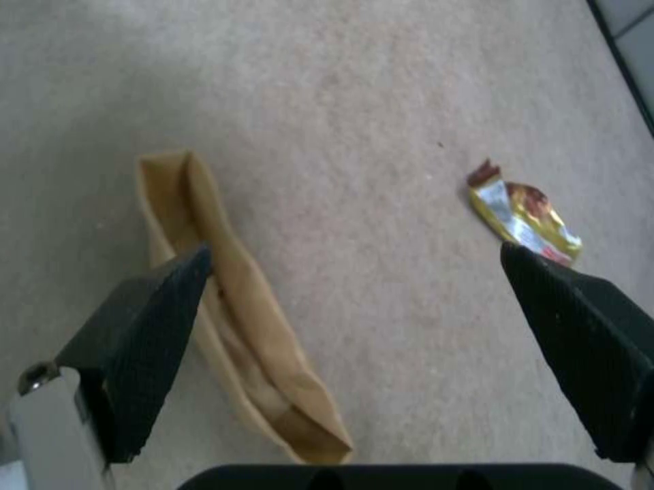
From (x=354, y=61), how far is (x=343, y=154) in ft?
0.346

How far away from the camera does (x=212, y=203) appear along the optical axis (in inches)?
11.52

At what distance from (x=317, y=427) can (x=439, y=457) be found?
0.154m

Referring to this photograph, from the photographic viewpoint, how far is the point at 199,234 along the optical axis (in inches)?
11.76

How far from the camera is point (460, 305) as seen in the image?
42.7 centimetres

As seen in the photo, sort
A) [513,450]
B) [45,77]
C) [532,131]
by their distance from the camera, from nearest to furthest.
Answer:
[45,77] < [513,450] < [532,131]

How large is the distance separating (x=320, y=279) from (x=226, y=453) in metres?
0.148

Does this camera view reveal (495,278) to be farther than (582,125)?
No

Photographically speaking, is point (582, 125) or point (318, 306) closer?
point (318, 306)

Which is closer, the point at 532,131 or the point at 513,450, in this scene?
the point at 513,450

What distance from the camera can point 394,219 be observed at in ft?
1.339

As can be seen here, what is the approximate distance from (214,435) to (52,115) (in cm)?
23.7

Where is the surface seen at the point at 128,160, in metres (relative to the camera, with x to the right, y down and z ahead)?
(-0.173, -0.054, 0.287)

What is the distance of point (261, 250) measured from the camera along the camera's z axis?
0.328 metres

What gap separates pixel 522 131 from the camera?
0.565 metres

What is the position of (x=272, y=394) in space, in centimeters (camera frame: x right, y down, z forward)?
(-5.0, 10.0, 29.6)

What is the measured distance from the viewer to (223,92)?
0.341 m

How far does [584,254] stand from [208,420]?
626 millimetres

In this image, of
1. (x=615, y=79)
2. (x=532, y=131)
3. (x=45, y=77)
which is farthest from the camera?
(x=615, y=79)

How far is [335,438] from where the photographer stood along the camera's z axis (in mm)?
314

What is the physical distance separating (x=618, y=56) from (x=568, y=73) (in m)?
0.254

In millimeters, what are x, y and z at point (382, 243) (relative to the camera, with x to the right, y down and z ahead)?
(63, -1, 393)

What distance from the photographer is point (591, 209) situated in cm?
61.4
